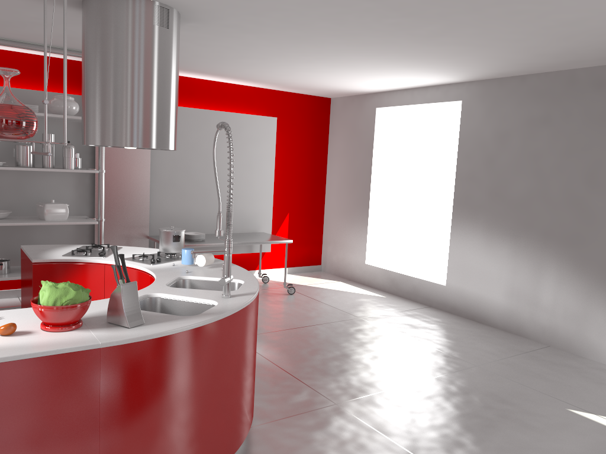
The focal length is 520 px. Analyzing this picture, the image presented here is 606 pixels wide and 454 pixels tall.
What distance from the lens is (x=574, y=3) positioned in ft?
9.90

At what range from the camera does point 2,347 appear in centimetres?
191

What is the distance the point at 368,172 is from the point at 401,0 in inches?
159

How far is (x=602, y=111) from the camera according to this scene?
4584mm

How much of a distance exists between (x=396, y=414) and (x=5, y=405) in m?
2.39

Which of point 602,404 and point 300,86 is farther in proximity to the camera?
point 300,86

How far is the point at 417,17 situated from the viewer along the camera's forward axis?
3.45 metres

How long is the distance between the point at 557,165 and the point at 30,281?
4.56 metres

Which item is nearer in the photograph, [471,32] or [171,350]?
[171,350]

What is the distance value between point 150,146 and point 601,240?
12.7 feet

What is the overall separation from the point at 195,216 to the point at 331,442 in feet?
13.0

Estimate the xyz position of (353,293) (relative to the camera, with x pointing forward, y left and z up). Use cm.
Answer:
(671, -64, -85)

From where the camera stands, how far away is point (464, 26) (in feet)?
11.8

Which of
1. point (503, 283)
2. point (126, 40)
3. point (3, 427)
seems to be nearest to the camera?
point (3, 427)

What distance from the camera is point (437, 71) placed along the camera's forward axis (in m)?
5.28

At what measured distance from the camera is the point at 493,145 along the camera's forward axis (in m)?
5.50

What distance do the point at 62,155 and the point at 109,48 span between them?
2.11 m

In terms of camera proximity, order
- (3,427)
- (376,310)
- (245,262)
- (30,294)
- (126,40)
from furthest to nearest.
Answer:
(245,262)
(376,310)
(30,294)
(126,40)
(3,427)

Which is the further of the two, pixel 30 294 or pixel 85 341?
pixel 30 294

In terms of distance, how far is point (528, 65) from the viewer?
4742 mm

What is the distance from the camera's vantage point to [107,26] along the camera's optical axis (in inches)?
132

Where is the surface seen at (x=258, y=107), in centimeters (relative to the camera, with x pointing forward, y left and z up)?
(709, 60, 161)

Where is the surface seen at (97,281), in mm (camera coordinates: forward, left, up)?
(3580, 1403, -373)
